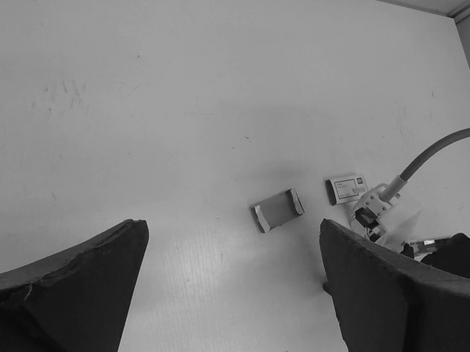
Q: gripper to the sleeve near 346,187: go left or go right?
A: right
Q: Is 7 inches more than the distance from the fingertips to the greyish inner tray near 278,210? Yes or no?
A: no
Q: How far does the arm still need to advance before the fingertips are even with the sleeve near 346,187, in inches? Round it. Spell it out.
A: eight inches
